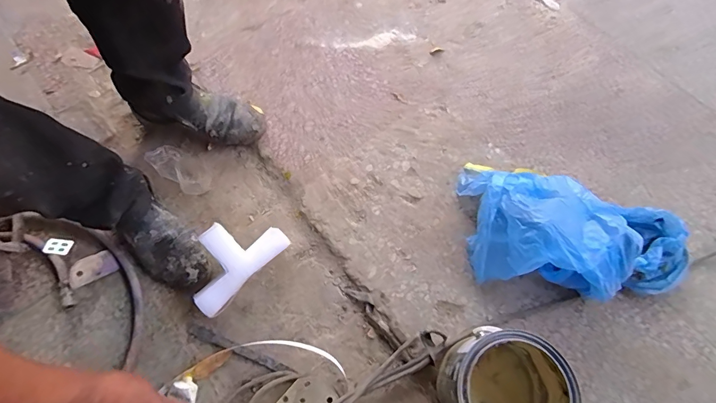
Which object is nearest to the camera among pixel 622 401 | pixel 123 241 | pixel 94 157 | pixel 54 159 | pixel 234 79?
pixel 54 159

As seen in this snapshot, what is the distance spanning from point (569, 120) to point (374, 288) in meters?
0.535

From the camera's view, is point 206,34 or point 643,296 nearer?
point 643,296

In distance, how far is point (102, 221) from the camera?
57.5 centimetres

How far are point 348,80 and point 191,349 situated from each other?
0.619 meters

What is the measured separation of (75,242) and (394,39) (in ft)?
2.570

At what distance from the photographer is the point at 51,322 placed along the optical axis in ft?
2.223

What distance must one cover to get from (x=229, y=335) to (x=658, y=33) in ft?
3.564

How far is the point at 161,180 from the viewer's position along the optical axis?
0.766 metres

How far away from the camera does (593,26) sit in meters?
0.880

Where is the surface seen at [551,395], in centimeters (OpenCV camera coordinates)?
(26.9, 26.9, 53.3)

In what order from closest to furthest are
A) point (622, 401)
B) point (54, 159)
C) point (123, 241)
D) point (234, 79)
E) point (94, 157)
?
point (54, 159) → point (94, 157) → point (622, 401) → point (123, 241) → point (234, 79)

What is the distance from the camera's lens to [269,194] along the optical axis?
0.764 m

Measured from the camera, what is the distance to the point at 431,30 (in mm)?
891

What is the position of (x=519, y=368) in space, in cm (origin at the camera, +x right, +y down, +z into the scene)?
(25.6, 26.4, 61.0)

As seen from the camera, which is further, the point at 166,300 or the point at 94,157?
the point at 166,300

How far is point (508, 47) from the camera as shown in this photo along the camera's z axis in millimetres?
865

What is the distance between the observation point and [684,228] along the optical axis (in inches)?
24.96

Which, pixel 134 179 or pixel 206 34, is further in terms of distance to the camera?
pixel 206 34

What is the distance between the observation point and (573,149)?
76.5cm

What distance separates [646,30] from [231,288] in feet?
3.331

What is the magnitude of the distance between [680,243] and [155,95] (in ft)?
3.009

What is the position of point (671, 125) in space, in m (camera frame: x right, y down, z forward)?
(0.640, -0.155, 0.786)
